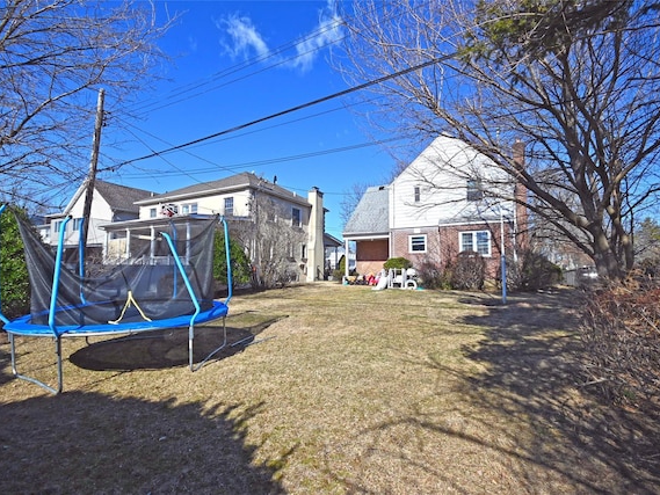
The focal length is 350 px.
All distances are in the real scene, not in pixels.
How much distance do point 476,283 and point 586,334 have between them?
12772 mm

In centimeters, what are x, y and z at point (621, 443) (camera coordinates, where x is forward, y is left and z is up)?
(284, -234, -158)

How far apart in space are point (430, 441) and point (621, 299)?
1920 millimetres

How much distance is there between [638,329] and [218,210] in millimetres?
22112

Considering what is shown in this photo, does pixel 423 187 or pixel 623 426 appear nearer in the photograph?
pixel 623 426

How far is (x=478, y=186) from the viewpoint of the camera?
728 cm

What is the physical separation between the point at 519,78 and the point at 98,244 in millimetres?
24633

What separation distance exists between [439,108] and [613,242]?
3.88 m

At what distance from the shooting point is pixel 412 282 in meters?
17.1

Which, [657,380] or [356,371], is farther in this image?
[356,371]

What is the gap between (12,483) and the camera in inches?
94.6

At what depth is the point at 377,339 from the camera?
635cm

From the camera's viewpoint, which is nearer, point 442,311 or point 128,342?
point 128,342

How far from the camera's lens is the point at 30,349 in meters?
5.99

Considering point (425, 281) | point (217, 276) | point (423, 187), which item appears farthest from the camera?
point (425, 281)

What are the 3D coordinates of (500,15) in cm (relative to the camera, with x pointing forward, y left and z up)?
(347, -167, 228)

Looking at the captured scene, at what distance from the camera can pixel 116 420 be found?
11.0 feet

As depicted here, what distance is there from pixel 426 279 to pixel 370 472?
1520 centimetres

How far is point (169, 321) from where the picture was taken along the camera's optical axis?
4800 millimetres

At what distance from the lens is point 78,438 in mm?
3011

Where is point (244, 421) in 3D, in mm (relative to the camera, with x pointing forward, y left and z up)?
(3287, 806, -1632)

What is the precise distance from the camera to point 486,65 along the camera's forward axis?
4998 millimetres

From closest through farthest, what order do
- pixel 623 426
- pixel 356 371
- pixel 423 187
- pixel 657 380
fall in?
pixel 657 380, pixel 623 426, pixel 356 371, pixel 423 187
